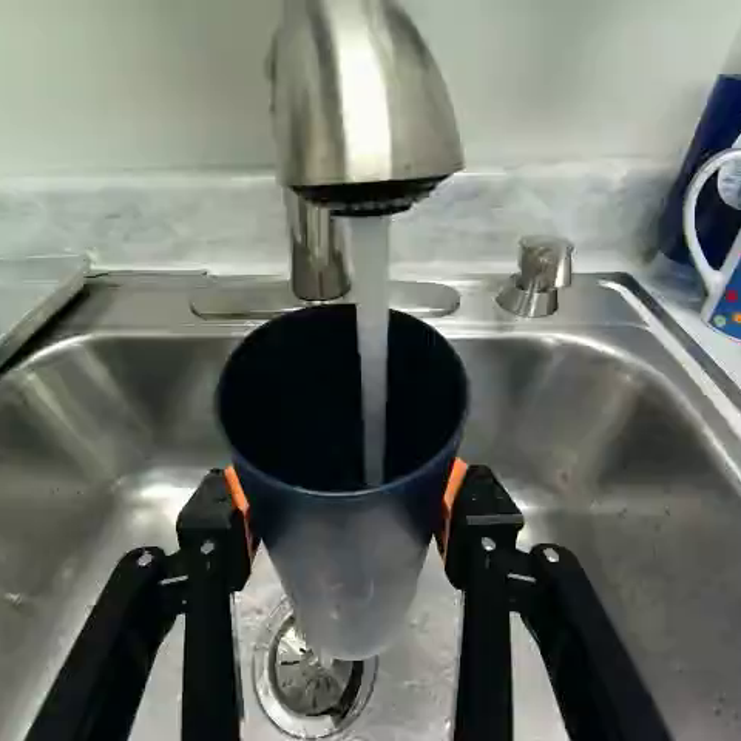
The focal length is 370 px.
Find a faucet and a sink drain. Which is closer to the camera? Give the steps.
Faucet: pixel (363, 115), depth ≈ 8.9 cm
Sink drain: pixel (311, 698), depth ≈ 32.0 cm
Comparison: 8.9 < 32.0
Closer to the camera: faucet
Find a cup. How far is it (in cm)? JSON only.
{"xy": [287, 433], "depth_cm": 16.2}
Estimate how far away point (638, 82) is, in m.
0.315
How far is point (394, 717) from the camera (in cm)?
30.7
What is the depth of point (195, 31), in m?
0.307
